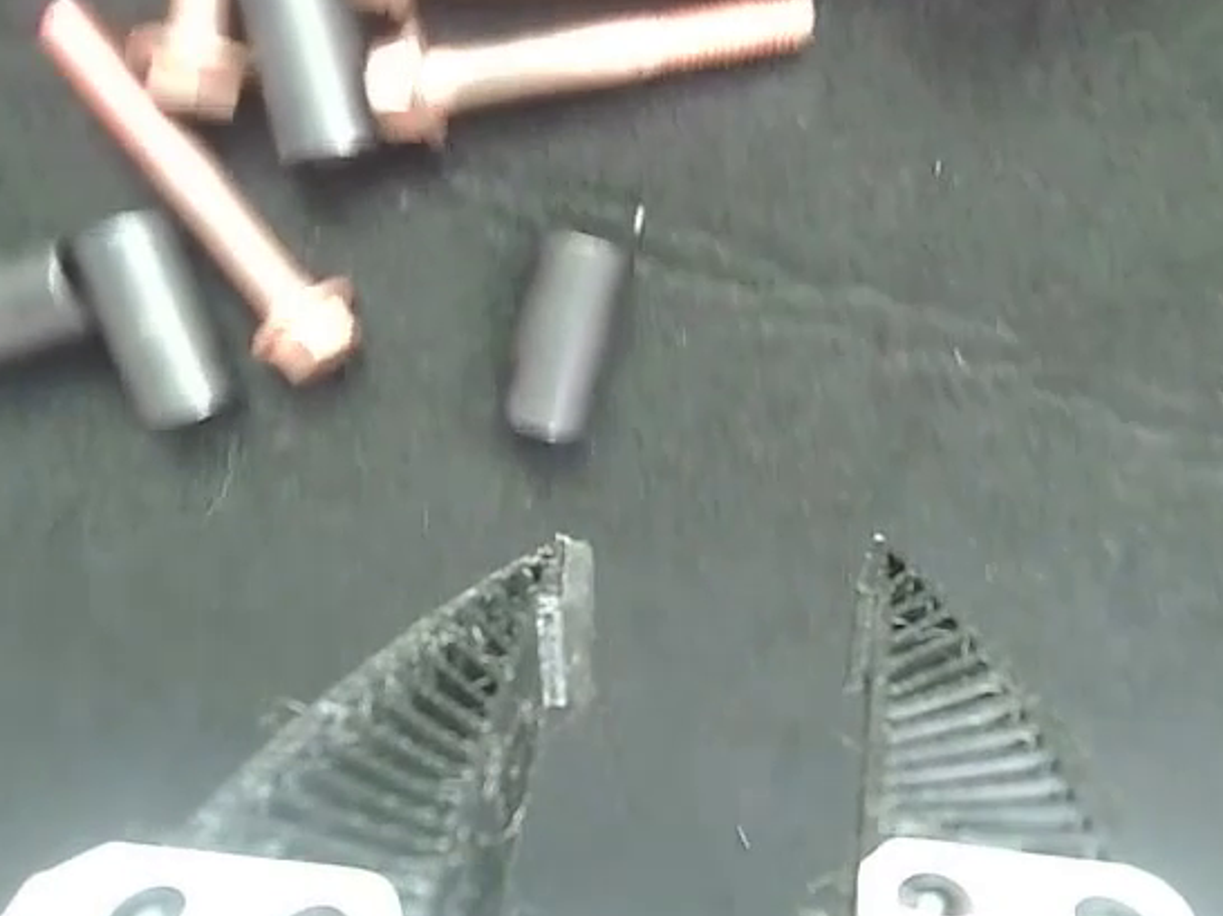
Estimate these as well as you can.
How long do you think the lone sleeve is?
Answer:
0.04 m
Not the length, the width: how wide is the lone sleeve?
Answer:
0.02 m
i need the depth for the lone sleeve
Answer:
0.19 m
